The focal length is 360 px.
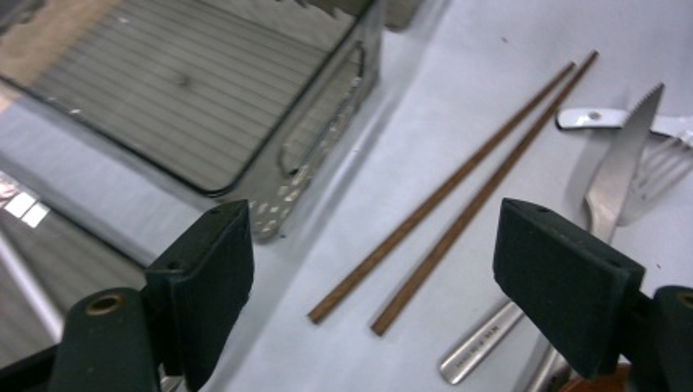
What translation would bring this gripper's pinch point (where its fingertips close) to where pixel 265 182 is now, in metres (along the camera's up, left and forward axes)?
(0.014, 0.048, 0.053)

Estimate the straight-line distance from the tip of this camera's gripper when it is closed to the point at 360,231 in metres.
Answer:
0.102

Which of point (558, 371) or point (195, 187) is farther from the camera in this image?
point (558, 371)

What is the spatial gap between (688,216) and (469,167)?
5.04 inches

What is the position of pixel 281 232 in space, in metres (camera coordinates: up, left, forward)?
(-0.022, 0.039, 0.216)

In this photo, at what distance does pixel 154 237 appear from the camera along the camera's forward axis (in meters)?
0.219

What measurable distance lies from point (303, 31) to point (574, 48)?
204mm

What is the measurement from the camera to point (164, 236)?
0.220 meters

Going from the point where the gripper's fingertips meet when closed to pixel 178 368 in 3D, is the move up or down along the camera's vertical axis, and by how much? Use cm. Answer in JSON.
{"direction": "down", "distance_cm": 2.5}

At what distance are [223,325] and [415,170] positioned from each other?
17.3 centimetres

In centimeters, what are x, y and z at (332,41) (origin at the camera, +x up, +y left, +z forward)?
(11.6, 1.0, 26.5)

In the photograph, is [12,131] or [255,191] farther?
[12,131]

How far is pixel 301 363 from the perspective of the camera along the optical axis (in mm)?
187

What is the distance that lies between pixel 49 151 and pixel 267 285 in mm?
188

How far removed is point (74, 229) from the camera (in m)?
0.223

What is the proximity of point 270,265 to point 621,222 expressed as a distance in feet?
0.680

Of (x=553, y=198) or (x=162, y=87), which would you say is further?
(x=162, y=87)

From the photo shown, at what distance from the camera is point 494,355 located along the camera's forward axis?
184 mm

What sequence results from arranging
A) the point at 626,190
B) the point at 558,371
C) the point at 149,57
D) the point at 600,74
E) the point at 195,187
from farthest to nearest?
the point at 149,57 → the point at 600,74 → the point at 626,190 → the point at 558,371 → the point at 195,187

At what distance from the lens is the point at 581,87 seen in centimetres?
24.7

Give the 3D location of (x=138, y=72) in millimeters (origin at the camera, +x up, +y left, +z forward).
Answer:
(96, 161, 271)

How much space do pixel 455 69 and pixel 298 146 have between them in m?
0.146

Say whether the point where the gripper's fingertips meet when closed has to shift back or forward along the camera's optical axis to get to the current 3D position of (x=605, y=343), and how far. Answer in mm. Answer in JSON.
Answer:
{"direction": "back", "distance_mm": 47}

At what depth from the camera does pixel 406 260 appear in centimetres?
20.6

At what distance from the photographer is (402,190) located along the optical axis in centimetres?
22.4

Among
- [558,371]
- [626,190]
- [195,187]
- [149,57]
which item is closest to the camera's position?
[195,187]

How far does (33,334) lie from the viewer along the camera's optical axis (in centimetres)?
19.8
